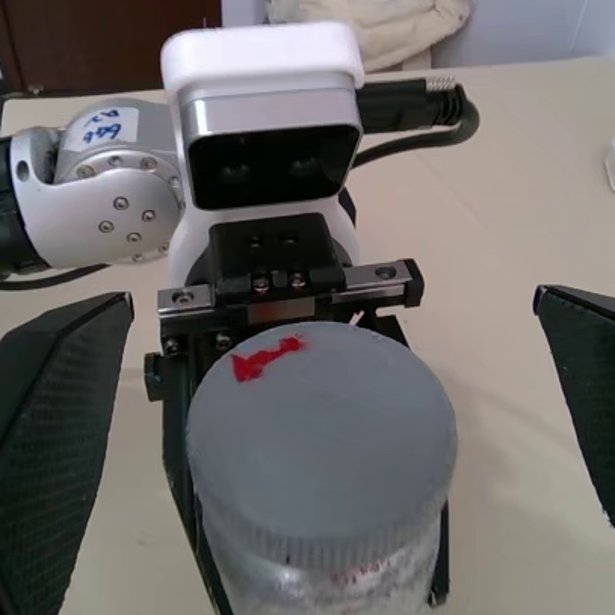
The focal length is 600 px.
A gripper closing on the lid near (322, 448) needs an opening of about 45 mm.
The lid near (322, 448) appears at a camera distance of 98 mm.
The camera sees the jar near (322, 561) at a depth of 89 mm.
